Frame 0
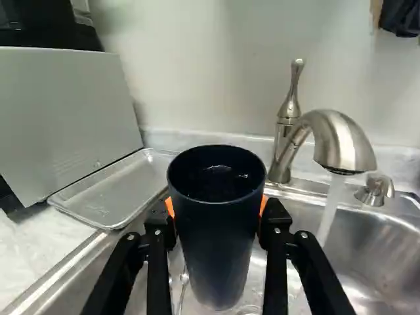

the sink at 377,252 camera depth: 12.6 inches
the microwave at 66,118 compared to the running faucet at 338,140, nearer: The running faucet
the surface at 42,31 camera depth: 12.2 inches
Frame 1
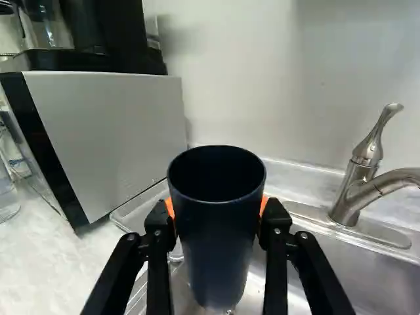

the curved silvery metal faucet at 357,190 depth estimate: 11.7 inches
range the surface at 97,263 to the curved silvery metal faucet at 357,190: 20.2 inches
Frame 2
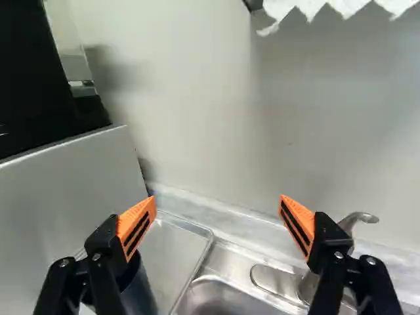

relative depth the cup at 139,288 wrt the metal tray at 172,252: -7.7 inches
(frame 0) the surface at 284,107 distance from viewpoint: 12.7 inches
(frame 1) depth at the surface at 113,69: 13.2 inches
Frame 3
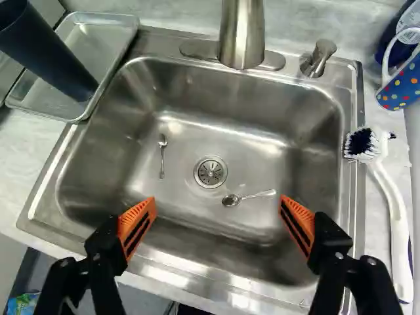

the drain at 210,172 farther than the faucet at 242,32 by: 15.4 inches
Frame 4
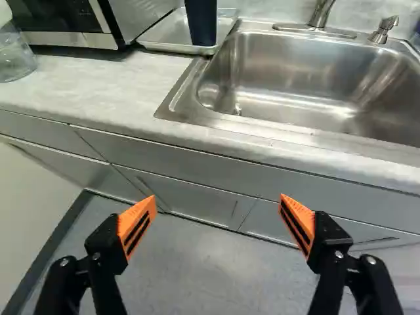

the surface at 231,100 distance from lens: 24.4 inches
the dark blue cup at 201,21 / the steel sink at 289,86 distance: 15.1 inches
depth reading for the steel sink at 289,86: 23.5 inches
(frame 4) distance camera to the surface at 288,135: 10.2 inches
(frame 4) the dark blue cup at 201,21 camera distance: 15.3 inches
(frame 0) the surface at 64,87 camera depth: 13.5 inches
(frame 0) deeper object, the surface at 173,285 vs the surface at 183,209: The surface at 173,285
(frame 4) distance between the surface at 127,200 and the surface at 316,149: 42.4 inches
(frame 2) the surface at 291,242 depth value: 15.6 inches
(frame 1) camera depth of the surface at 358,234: 13.1 inches
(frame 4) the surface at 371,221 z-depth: 14.1 inches
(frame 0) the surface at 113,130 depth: 18.5 inches
